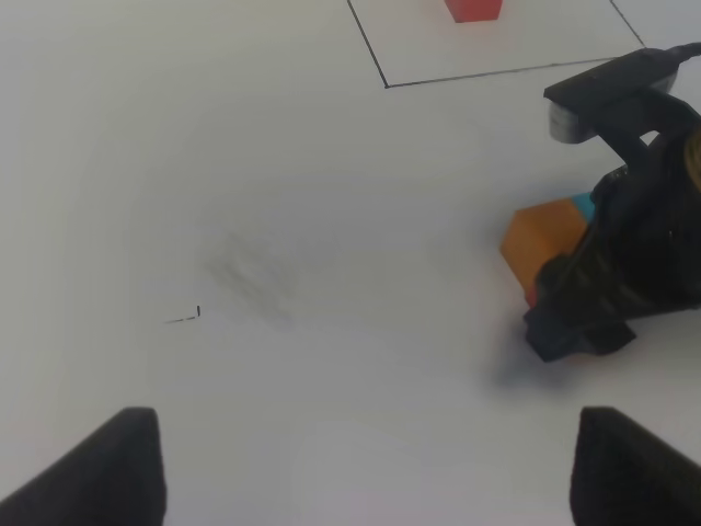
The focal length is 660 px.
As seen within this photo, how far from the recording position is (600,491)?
11.2cm

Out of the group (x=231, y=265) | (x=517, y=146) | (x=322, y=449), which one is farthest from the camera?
(x=517, y=146)

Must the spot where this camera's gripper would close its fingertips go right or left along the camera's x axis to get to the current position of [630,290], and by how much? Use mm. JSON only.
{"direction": "right", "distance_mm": 119}

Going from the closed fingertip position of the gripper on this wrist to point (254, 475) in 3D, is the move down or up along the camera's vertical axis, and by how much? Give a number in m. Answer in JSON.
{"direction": "down", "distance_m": 0.075}

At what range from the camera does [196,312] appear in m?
0.386

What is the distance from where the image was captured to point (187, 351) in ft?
1.221

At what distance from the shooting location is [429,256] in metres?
0.421

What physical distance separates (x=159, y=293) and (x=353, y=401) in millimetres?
131

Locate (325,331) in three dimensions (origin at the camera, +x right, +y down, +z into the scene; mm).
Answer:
(-18, 37, 385)

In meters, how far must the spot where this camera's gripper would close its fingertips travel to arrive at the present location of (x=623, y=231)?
0.217

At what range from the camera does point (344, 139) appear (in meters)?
0.472

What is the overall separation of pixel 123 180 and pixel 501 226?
0.249 meters

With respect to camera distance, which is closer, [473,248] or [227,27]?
[473,248]

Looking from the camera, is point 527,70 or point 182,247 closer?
point 182,247

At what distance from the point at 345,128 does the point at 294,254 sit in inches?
4.58

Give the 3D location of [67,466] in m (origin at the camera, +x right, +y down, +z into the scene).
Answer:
(-0.041, 0.029, 0.096)

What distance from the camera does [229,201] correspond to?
0.433m

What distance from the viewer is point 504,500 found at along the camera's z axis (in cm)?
34.0

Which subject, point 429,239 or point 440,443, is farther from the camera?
point 429,239

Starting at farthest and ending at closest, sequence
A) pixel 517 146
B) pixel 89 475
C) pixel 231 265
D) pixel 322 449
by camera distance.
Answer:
pixel 517 146
pixel 231 265
pixel 322 449
pixel 89 475

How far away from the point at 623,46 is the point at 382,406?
0.383 metres

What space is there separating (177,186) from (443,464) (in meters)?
0.241

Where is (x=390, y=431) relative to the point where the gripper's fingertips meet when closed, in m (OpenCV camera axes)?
(0.015, 0.057, 0.231)

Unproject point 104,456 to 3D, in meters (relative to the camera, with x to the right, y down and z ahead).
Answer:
(-0.037, 0.028, 0.099)

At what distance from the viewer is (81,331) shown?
0.374 meters

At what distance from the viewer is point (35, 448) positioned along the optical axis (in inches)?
13.24

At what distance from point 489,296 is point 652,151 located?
5.68 inches
